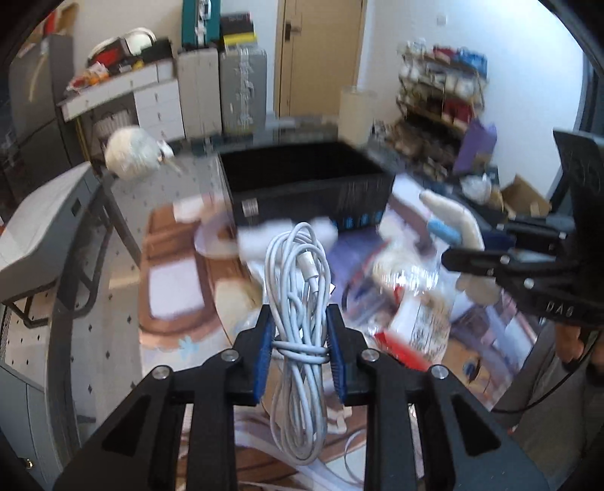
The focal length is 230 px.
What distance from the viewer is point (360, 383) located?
6.8 centimetres

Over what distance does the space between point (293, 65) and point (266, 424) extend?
243.5 centimetres

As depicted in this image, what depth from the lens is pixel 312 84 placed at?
1.897 m

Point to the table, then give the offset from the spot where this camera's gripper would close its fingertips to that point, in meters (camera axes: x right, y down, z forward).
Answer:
[124, 301], offset (-0.613, 0.142, 0.492)

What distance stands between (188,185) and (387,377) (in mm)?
1302

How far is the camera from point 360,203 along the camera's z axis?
23.7 centimetres

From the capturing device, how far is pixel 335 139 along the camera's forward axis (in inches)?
11.50

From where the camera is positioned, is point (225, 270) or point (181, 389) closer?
point (181, 389)

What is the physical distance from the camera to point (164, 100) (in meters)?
1.166

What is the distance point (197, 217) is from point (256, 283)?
13.3 centimetres

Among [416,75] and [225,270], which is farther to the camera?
[416,75]

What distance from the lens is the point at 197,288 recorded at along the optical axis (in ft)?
0.669

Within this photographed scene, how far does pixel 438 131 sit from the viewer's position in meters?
1.305

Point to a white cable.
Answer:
[298, 301]

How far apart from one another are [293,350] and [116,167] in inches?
17.63

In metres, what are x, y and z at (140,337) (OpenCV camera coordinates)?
(-0.142, 0.077, 0.160)

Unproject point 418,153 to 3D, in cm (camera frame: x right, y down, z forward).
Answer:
(93.0, -77.3, 154.9)

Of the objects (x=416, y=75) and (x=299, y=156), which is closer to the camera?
(x=299, y=156)

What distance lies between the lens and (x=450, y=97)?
1.015m
